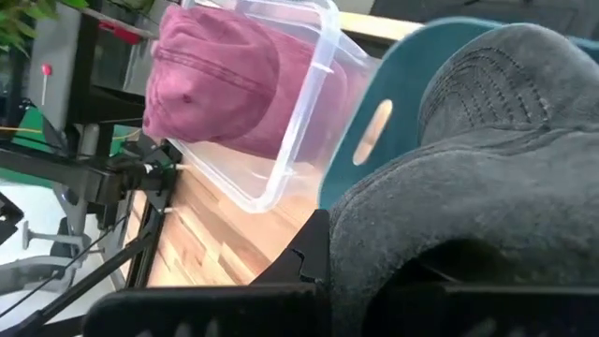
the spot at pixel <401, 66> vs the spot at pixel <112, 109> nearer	spot at pixel <401, 66>
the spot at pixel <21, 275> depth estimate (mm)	2348
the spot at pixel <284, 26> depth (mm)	320
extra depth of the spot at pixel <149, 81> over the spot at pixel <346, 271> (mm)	240
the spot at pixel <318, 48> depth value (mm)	220
